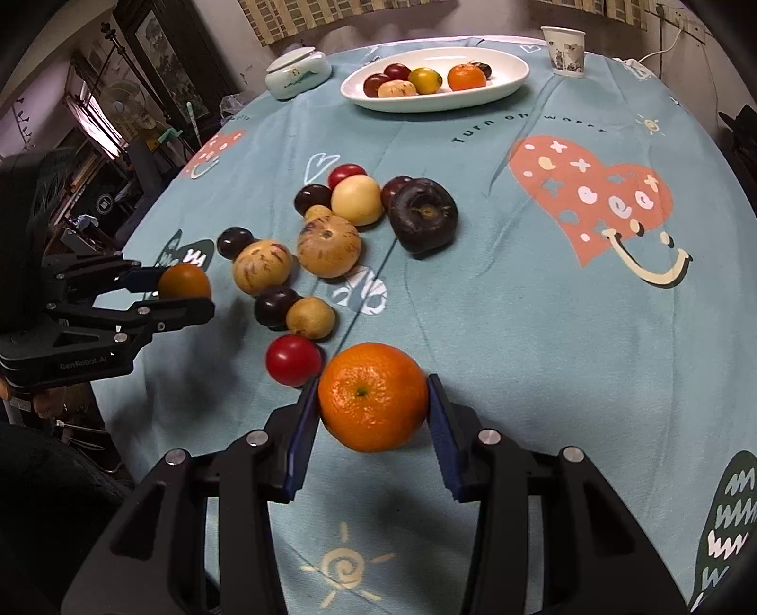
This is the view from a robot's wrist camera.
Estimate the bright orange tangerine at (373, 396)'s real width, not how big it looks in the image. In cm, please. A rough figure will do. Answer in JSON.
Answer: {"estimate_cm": 4}
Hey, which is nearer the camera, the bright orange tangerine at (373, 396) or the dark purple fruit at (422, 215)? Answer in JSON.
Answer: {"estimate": "bright orange tangerine"}
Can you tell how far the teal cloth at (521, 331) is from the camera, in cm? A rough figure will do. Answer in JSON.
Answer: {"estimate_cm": 14}
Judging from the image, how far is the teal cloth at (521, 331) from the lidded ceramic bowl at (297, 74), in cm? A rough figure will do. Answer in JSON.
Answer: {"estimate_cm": 56}
